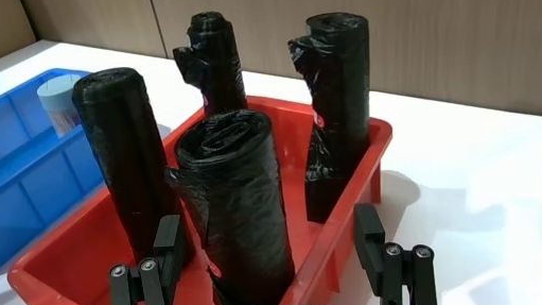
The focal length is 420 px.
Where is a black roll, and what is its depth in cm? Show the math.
Position in the image: (209, 65)
Edge pixels: (179, 69), (237, 57)
Size in the image = √((237 - 179)² + (69 - 57)²) = 59 px
Actual size ≈ 5.2 cm
Distance = focal length · actual size / size in the image = 420 · 5.2 / 59 = 37.0 cm
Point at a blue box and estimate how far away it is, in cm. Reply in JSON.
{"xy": [32, 173], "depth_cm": 36.9}
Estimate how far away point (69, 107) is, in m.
0.463
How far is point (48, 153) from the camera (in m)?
0.378
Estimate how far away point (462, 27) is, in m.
0.433
